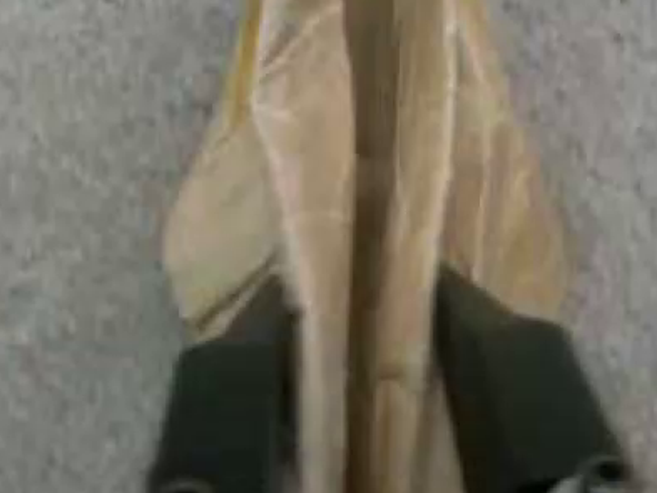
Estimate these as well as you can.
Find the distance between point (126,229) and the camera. 17.1 cm
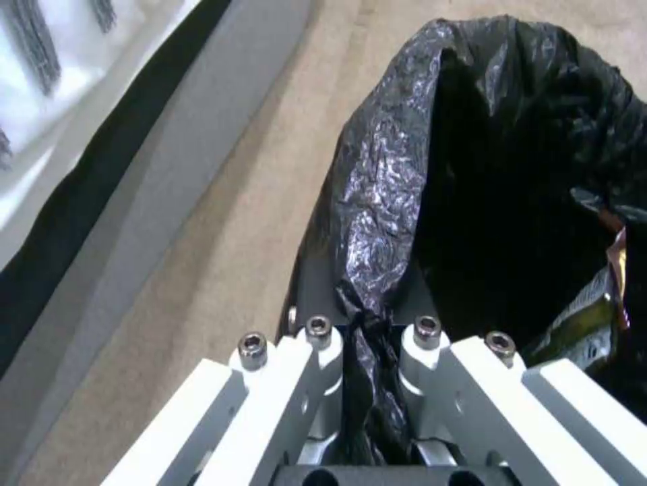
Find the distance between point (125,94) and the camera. 37.7 cm
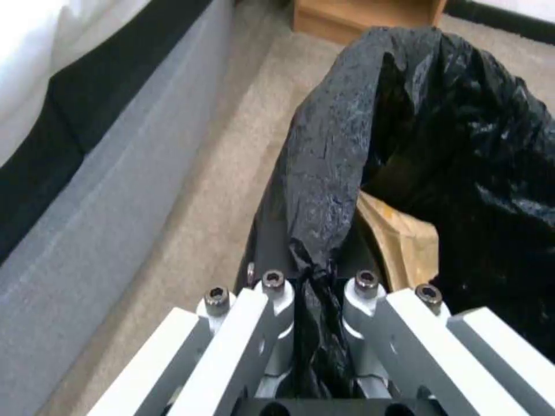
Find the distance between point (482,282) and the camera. 21.8 cm
